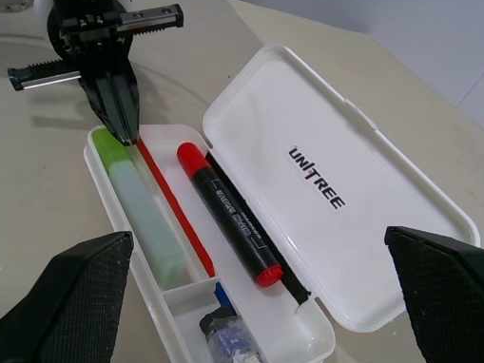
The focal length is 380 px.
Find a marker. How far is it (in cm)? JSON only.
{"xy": [261, 266], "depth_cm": 21.7}
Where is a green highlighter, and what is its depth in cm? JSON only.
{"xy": [161, 247], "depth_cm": 20.8}
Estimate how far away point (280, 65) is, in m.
0.26
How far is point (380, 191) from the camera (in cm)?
21.0
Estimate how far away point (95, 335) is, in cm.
7.6
